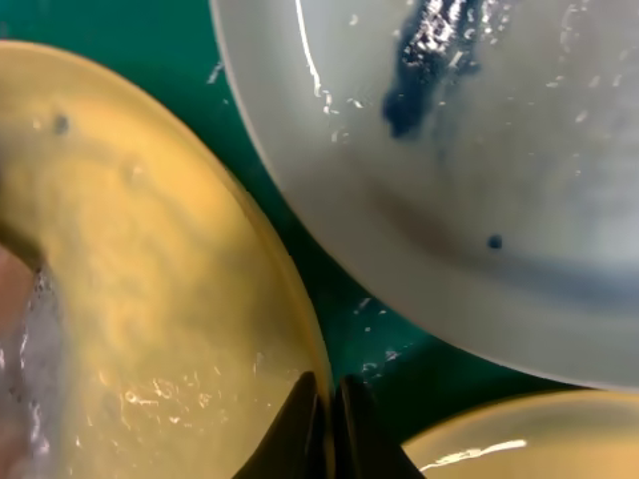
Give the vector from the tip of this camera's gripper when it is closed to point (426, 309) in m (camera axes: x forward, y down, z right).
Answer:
(0.015, -0.017, 0.026)

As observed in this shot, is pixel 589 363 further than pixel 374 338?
No

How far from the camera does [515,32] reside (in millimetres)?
100

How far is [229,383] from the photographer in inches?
4.81

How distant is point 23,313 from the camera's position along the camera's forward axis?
0.458ft

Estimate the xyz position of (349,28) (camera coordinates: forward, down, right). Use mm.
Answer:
(105, -52, 7)

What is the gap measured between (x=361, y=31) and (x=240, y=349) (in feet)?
0.292

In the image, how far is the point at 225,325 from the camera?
0.400 ft

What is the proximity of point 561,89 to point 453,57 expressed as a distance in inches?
1.05

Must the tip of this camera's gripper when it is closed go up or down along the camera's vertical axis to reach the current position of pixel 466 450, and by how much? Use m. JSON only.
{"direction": "down", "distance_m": 0.027}

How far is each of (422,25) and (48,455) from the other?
0.575 feet

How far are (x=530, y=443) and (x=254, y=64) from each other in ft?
0.418

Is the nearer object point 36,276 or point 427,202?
point 427,202

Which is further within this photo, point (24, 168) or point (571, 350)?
point (24, 168)

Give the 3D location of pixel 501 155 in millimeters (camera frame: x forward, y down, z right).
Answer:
(108, -21, 46)

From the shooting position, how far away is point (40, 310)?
0.140m

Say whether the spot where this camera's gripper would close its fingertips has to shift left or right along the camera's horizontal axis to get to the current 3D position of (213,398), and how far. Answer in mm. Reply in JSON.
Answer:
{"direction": "left", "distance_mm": 32}

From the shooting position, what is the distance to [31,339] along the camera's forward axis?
0.141 m

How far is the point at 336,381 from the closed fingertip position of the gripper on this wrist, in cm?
3.9

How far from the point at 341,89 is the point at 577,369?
8.9 cm

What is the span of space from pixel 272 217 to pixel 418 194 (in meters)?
0.042

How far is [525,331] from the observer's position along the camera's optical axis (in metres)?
0.107

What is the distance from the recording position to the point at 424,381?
127mm

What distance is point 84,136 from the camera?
12.7 centimetres

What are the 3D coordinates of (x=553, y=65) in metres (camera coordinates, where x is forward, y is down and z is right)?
(0.100, -0.041, 0.055)
